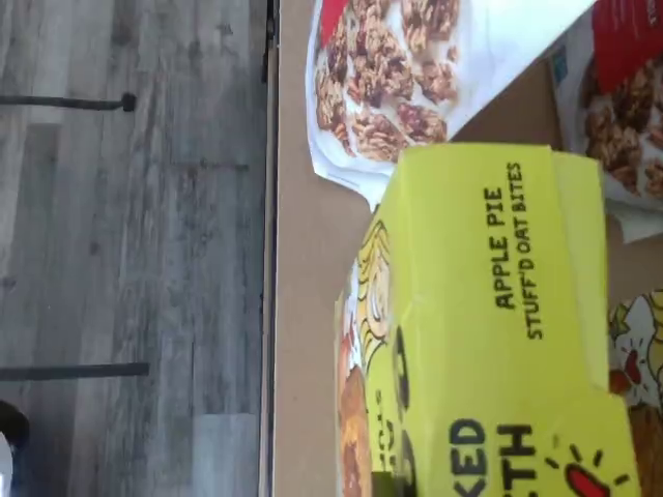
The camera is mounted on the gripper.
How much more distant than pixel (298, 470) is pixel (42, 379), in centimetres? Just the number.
67.5

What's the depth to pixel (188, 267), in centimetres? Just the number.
101.8

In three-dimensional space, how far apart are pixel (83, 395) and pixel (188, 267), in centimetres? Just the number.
24.5

